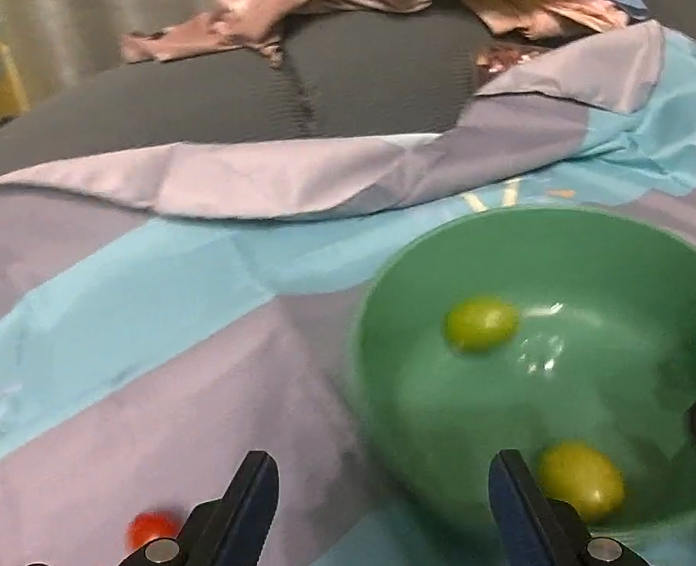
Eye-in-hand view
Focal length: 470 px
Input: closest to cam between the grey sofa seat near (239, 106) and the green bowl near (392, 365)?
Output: Going with the green bowl.
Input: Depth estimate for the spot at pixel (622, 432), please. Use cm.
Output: I'd estimate 21.1 cm.
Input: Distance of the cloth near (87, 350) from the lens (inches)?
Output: 14.2 in or so.
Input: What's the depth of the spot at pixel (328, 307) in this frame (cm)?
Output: Somewhere near 30.6 cm.
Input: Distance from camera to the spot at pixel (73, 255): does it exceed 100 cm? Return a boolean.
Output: False
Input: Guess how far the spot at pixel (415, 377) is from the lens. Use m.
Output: 0.250 m from the camera.
